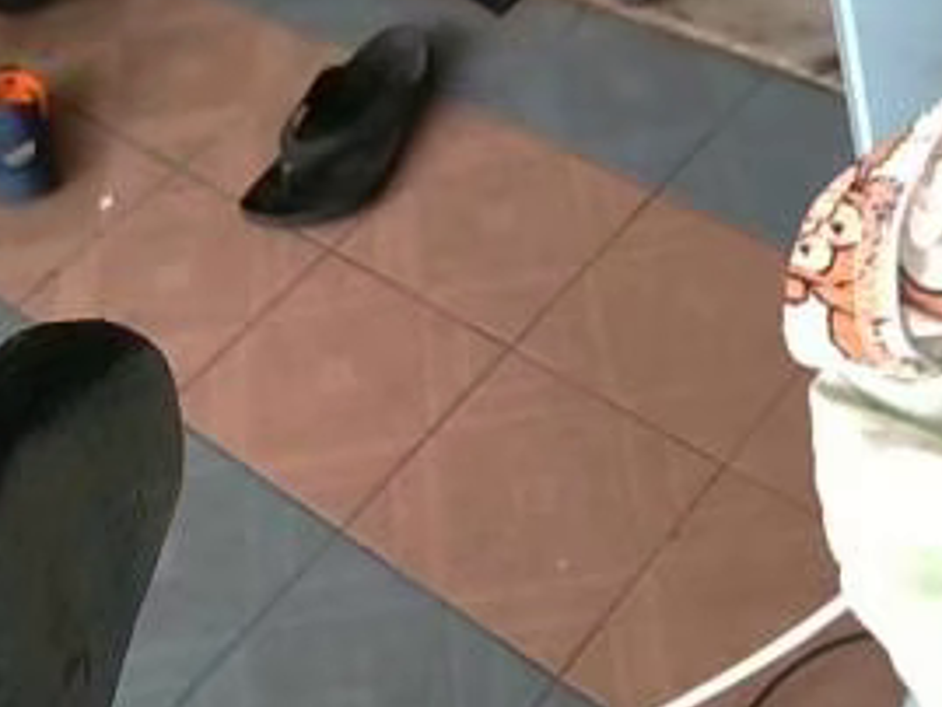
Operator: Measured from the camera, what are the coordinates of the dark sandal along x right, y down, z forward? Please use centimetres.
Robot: (-15.7, -15.4, 116.7)
